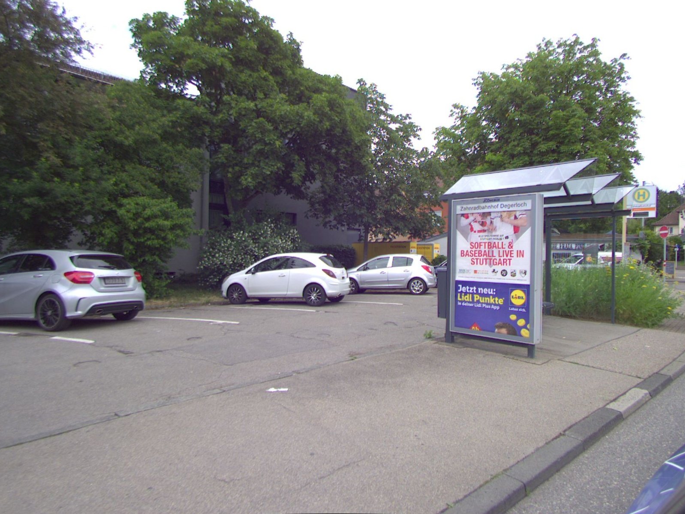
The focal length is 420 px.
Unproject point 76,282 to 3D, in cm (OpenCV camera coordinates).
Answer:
(-461, 43, 733)

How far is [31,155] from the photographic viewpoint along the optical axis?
10297mm

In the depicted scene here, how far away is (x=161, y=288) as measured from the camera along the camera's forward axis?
15.2m

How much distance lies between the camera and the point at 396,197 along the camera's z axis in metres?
18.2

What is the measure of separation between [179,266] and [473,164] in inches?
985

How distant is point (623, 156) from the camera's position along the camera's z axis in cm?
2997

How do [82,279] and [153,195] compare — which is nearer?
[82,279]

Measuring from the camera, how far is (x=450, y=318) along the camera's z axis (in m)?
6.81

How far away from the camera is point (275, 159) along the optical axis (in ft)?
45.1

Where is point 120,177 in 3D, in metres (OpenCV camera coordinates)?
(-6.13, -2.09, 11.64)

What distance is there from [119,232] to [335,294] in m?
6.28

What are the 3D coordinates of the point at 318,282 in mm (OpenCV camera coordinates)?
(-660, 683, 11673)

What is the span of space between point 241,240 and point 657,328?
37.9 ft

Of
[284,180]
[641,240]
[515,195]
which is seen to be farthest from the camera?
[641,240]

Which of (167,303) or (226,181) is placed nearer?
(167,303)

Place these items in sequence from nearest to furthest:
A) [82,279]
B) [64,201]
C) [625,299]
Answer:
[82,279], [625,299], [64,201]

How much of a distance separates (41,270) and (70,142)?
183 inches

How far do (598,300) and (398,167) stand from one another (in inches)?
433

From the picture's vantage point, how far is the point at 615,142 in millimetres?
30122

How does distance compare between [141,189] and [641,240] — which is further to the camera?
[641,240]

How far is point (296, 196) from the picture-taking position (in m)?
20.7

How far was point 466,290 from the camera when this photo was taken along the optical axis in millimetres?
6605

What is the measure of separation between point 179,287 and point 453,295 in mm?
11509
